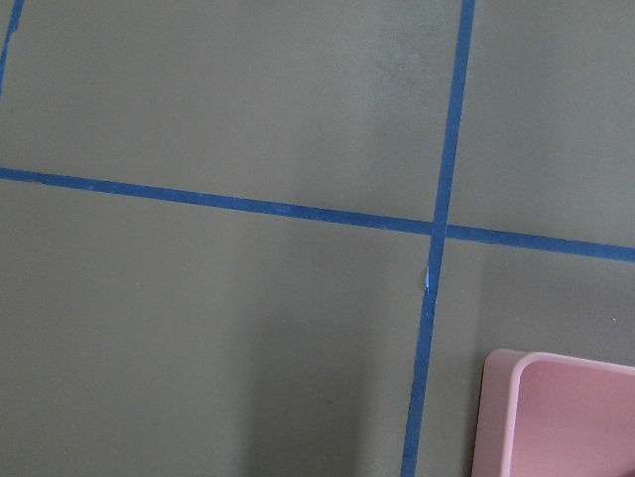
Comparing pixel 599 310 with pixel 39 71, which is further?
pixel 39 71

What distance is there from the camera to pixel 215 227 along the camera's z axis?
36.8 centimetres

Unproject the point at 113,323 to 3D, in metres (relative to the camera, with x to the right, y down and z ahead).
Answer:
(-0.165, 0.069, 0.369)

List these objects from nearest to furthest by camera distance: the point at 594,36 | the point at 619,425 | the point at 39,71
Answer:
1. the point at 619,425
2. the point at 594,36
3. the point at 39,71

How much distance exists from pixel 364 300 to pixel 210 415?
147mm

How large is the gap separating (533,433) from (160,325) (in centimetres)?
28.6

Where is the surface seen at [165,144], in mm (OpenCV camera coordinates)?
(-128, -77, 383)

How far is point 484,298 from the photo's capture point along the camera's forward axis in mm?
335

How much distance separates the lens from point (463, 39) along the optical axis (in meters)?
0.359

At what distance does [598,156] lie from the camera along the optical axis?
0.335m

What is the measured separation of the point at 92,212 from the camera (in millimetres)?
384

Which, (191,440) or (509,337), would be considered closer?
(509,337)

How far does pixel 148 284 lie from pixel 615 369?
31.9 cm

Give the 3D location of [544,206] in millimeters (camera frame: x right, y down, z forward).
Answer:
(165, -23, 337)

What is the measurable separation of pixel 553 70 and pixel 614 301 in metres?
0.176

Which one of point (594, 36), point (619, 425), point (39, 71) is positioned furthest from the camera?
point (39, 71)

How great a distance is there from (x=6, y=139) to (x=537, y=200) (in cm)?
44.6

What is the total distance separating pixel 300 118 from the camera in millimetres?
370

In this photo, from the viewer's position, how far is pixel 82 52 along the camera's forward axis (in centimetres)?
40.5

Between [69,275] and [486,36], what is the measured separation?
38.6 cm

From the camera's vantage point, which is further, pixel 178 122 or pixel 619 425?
pixel 178 122

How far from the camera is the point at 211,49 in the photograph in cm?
38.8

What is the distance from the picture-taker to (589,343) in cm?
32.2
